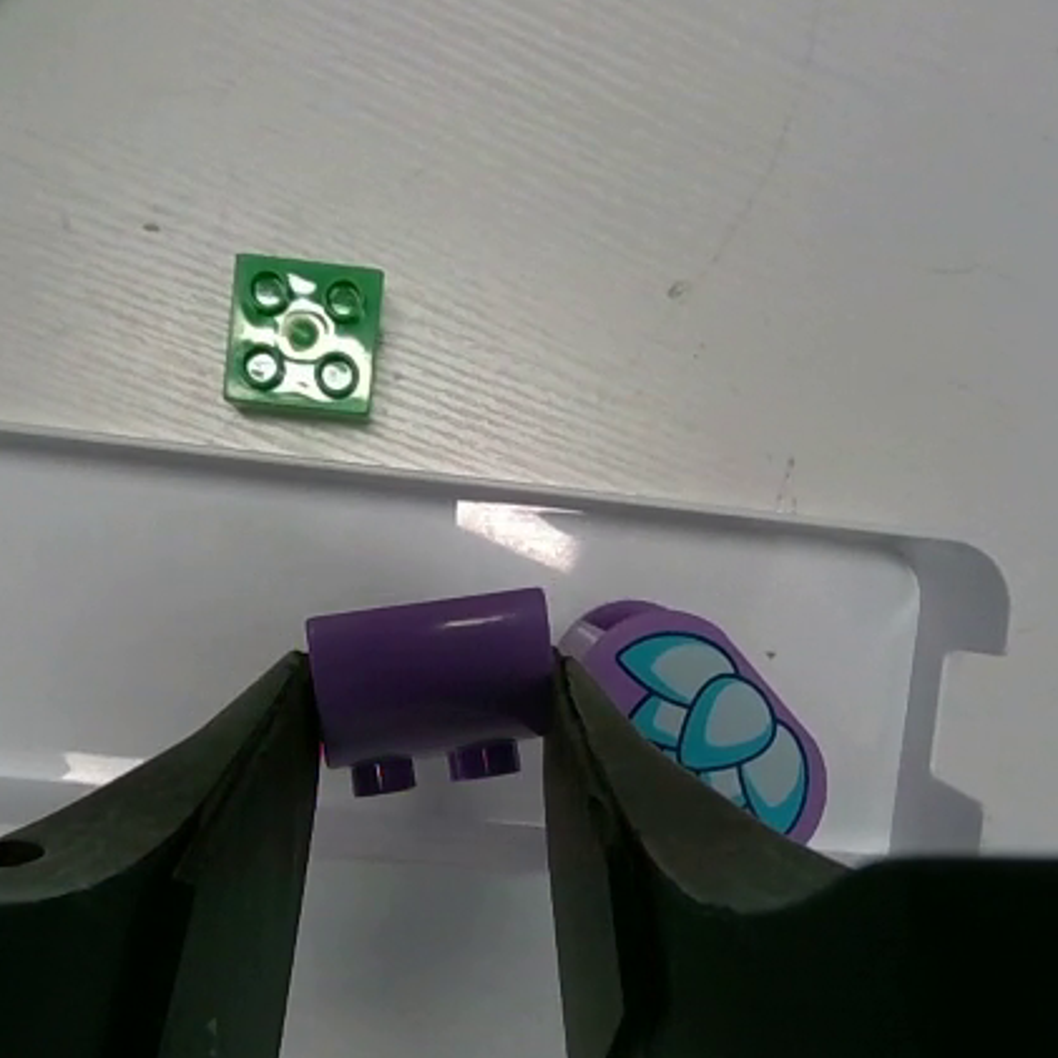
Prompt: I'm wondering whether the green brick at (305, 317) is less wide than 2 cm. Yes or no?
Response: no

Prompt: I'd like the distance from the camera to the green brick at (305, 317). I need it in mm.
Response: 209 mm

